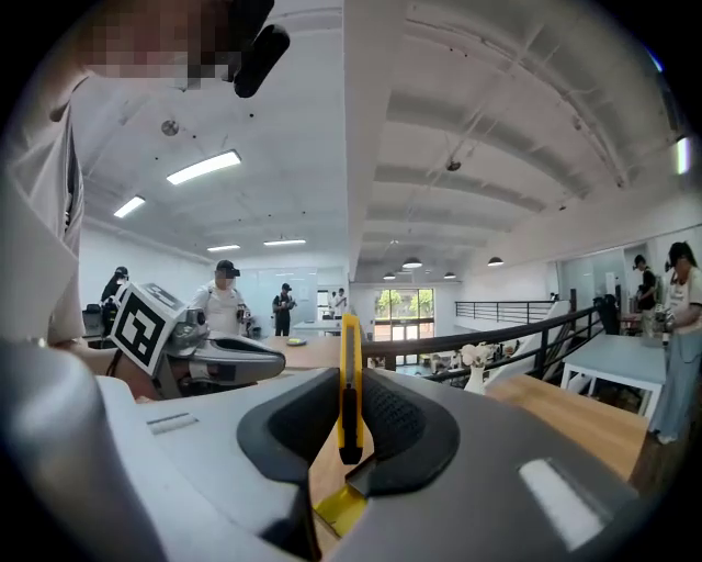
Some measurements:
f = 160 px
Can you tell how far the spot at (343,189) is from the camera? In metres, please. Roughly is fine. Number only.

3.4

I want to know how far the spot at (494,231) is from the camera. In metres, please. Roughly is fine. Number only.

4.4

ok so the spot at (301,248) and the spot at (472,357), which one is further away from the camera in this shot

spot at (301,248)

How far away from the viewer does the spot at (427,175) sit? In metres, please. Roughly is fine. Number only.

2.9

